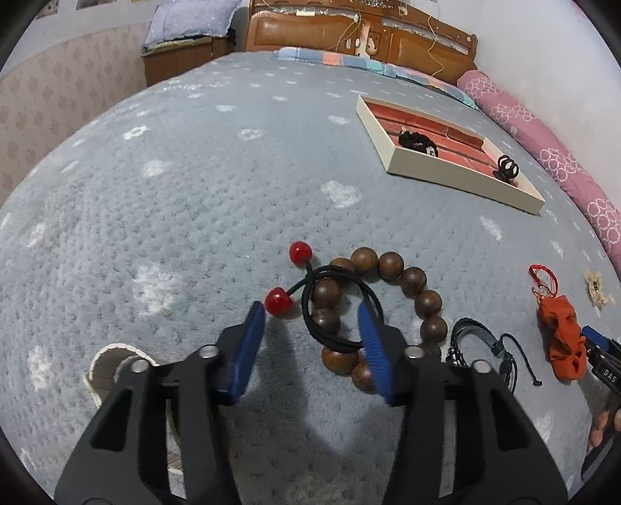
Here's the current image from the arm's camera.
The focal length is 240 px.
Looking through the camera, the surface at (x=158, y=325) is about 4.6 inches away.
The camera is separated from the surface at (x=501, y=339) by 5.3 inches.
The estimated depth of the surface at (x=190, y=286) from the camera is 5.4 inches.
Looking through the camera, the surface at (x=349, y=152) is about 11.1 inches away.
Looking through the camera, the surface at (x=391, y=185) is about 9.6 inches away.
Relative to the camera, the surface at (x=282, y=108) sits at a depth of 14.7 inches.
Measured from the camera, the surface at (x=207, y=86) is 19.2 inches away.
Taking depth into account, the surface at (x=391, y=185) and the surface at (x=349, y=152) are 3.0 inches apart.
